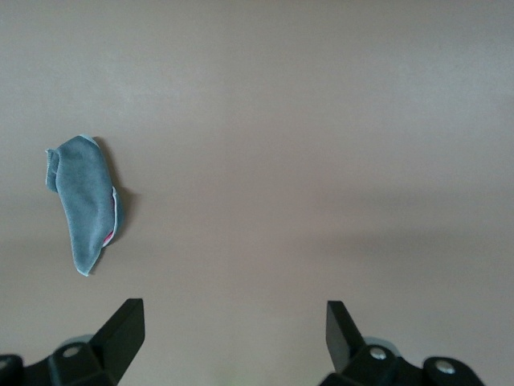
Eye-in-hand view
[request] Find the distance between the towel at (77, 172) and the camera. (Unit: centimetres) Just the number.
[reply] 52.6
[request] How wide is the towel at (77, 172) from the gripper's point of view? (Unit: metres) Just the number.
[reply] 0.098
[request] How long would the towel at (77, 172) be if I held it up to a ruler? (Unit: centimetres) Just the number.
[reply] 19.5
